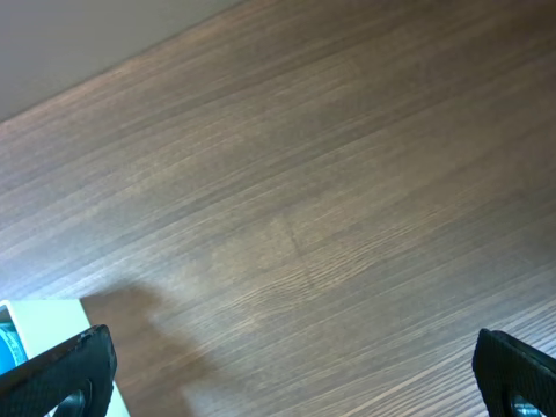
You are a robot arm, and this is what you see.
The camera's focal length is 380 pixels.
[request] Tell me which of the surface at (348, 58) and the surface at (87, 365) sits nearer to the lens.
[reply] The surface at (87, 365)
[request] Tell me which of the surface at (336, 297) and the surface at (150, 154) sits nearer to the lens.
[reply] The surface at (336, 297)
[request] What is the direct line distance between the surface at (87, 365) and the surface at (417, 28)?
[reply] Around 52.3 cm
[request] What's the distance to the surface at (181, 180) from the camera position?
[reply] Around 46.6 cm
